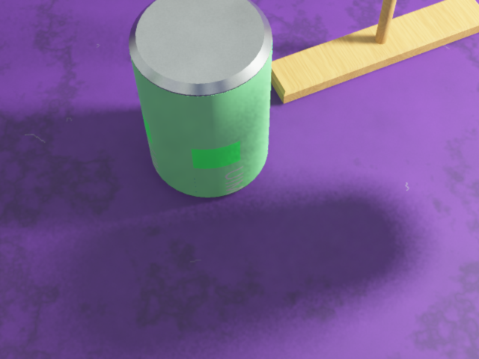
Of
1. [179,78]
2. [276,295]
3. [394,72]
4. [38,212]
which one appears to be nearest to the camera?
[179,78]

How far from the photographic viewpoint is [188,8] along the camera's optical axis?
38.6cm

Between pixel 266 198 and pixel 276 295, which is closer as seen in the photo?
pixel 276 295

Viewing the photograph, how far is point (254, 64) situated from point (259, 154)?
82 mm

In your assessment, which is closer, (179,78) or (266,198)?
(179,78)

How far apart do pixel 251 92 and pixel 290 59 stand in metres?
0.126

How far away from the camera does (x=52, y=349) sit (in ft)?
1.331

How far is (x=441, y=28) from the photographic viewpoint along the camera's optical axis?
0.507m

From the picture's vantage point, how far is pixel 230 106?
1.233ft

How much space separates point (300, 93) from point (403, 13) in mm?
110

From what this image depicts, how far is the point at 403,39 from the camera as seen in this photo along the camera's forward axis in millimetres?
503

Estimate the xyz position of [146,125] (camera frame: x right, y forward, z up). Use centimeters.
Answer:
(-5.3, 42.1, 3.1)

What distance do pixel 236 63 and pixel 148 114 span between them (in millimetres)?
63

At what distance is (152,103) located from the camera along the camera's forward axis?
38.5cm

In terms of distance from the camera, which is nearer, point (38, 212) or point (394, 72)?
point (38, 212)

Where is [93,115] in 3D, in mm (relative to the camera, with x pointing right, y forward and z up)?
(-96, 487, 42)

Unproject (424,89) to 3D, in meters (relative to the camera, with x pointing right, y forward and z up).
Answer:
(0.124, 0.496, 0.060)

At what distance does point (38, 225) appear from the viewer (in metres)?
0.446

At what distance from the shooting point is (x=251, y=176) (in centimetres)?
44.9

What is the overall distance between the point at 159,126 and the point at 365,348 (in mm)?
165

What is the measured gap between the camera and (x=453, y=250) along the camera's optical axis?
0.434m

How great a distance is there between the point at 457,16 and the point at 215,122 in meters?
0.226

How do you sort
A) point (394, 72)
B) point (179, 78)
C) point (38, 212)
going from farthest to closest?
point (394, 72) → point (38, 212) → point (179, 78)
